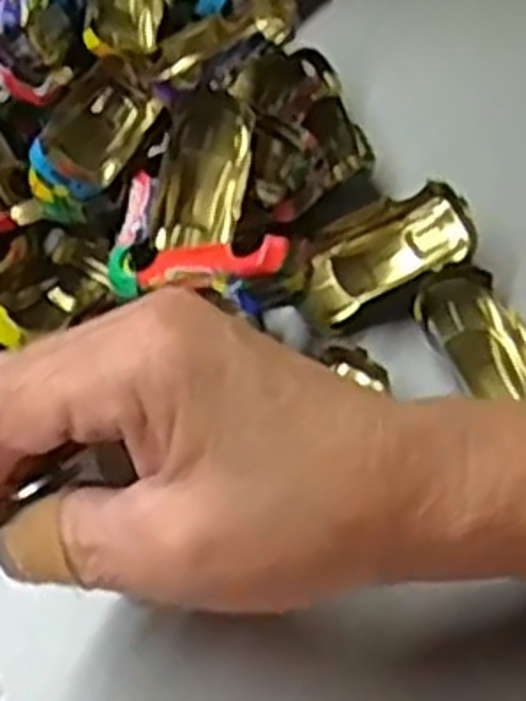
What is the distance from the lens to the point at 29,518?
275 mm

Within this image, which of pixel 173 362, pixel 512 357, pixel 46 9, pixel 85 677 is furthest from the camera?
pixel 46 9

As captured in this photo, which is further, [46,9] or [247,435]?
[46,9]

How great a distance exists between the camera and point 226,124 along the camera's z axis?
1.310 feet

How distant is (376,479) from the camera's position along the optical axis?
0.25m

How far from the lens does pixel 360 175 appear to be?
1.320 ft

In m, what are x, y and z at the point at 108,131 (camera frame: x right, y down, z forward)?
(-0.055, -0.078, 0.404)

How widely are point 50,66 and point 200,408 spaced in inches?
8.23

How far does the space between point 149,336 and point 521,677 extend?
0.14 m

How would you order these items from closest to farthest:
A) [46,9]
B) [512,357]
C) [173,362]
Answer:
[173,362] → [512,357] → [46,9]

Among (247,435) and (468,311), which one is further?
(468,311)

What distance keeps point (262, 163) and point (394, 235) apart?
5.3 centimetres

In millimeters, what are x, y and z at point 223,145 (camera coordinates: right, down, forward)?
(-14, -72, 399)

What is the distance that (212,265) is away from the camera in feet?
1.16

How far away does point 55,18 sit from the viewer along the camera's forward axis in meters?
0.41

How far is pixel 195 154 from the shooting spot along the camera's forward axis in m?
0.40

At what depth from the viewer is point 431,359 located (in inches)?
14.64

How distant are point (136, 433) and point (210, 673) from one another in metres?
0.10

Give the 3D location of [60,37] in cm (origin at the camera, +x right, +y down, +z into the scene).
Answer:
(-7.4, -11.5, 41.1)

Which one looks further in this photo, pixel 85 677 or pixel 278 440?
pixel 85 677

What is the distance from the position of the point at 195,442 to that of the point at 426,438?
0.05 metres

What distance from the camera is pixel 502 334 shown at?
37.3 centimetres

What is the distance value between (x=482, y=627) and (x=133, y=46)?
9.32 inches
